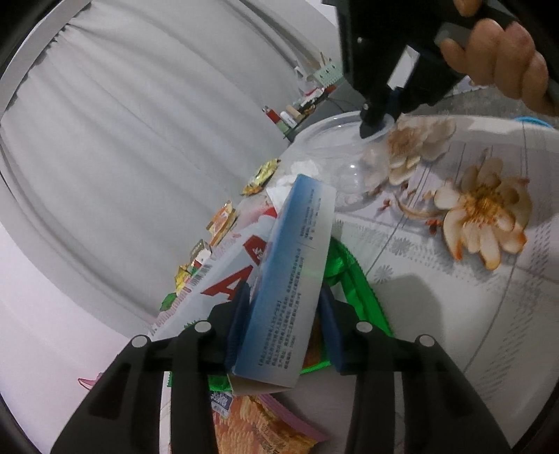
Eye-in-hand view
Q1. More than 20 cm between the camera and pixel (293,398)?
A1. No.

